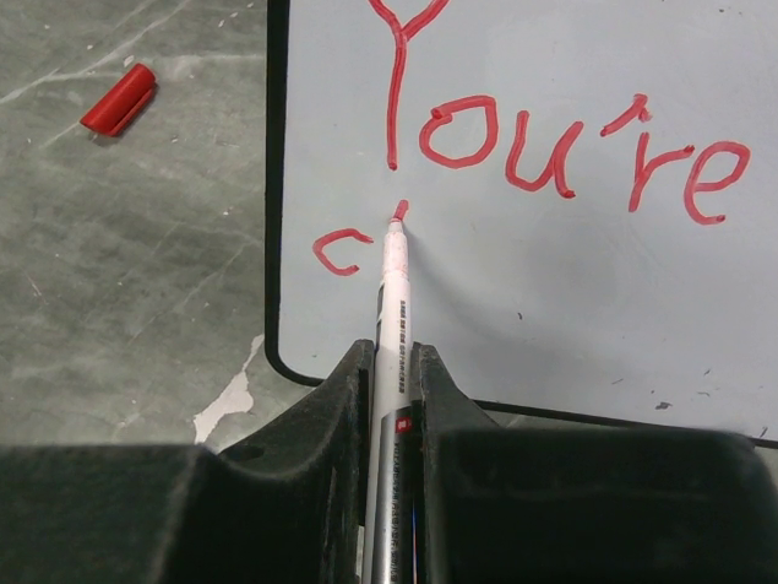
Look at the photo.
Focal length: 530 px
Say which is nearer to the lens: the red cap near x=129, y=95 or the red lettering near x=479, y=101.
the red lettering
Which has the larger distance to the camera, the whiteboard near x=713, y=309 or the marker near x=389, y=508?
the whiteboard
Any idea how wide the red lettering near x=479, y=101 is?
2.5 cm
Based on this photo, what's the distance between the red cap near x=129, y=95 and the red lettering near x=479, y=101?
19.9 cm
